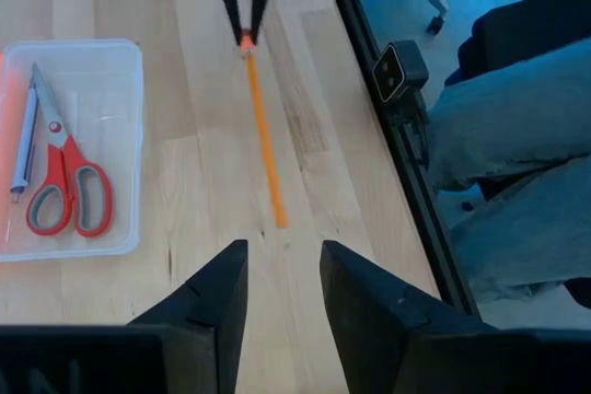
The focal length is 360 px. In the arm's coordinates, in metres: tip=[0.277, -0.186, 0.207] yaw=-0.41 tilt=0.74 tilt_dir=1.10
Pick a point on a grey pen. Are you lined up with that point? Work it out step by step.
Grey pen: pixel (25, 149)
Going straight down, the gripper lands at: (252, 315)
Error right in the picture: about -0.218 m
Error up in the picture: about 0.151 m
Picture right, in the arm's axes = (cos(yaw), sin(yaw)) = (cos(-0.41), sin(-0.41)) = (0.917, -0.399)
Picture up, in the arm's axes = (-sin(yaw), cos(yaw)) = (0.399, 0.917)
Move = error right * picture right + error up * picture up = -0.218 * (0.917, -0.399) + 0.151 * (0.399, 0.917) = (-0.140, 0.225) m
Target = tip + move = (0.277, -0.186) + (-0.140, 0.225) = (0.137, 0.039) m
Length of the move = sqrt((-0.140)^2 + 0.225^2) = 0.265 m
Lined up (within 0.02 m)? 0.265 >= 0.02, so no
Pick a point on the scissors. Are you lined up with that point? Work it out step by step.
Scissors: pixel (69, 167)
Going straight down, the gripper lands at: (252, 315)
Error right in the picture: about -0.176 m
Error up in the picture: about 0.134 m
Picture right, in the arm's axes = (cos(yaw), sin(yaw)) = (cos(-0.41), sin(-0.41)) = (0.917, -0.399)
Picture up, in the arm's axes = (-sin(yaw), cos(yaw)) = (0.399, 0.917)
Move = error right * picture right + error up * picture up = -0.176 * (0.917, -0.399) + 0.134 * (0.399, 0.917) = (-0.108, 0.193) m
Target = tip + move = (0.277, -0.186) + (-0.108, 0.193) = (0.169, 0.007) m
Length of the move = sqrt((-0.108)^2 + 0.193^2) = 0.221 m
Lined up (within 0.02 m)? 0.221 >= 0.02, so no
